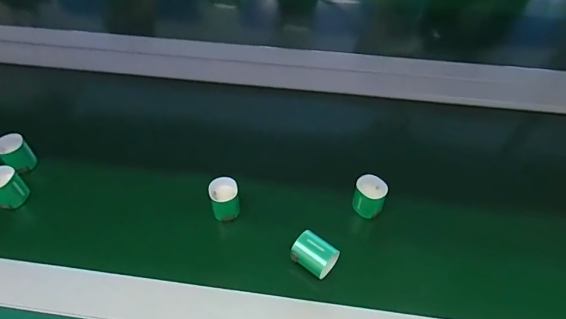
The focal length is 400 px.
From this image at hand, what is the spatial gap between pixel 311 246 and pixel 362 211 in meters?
0.079

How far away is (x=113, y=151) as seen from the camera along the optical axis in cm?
50.7

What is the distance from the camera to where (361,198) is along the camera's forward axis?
40.3cm

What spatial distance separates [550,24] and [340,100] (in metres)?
0.565

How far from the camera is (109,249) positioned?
0.480 metres

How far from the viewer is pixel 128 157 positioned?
512 mm

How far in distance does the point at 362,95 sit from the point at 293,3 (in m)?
0.432

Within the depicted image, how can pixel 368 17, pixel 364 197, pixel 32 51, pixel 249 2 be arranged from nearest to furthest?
pixel 364 197, pixel 32 51, pixel 249 2, pixel 368 17

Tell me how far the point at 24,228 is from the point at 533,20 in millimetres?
1013

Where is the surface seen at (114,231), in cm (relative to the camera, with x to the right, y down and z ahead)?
(-20.6, 8.8, 48.5)

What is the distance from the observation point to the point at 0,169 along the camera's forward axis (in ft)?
1.340

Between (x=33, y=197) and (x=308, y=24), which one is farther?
(x=308, y=24)

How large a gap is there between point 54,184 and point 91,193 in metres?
0.042

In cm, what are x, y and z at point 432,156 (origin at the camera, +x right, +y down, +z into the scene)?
(25.1, -0.5, 67.1)

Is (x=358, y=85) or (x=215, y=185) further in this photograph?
(x=358, y=85)

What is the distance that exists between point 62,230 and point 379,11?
3.122 ft

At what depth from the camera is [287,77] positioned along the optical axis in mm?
632

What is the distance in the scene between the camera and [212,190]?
0.401 metres

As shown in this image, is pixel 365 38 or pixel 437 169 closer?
pixel 437 169

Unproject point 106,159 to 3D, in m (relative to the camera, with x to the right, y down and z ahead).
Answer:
(-0.222, 0.000, 0.501)

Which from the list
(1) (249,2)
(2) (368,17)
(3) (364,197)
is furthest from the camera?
(2) (368,17)

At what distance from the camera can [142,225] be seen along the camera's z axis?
19.37 inches

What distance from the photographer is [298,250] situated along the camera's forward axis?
0.364m
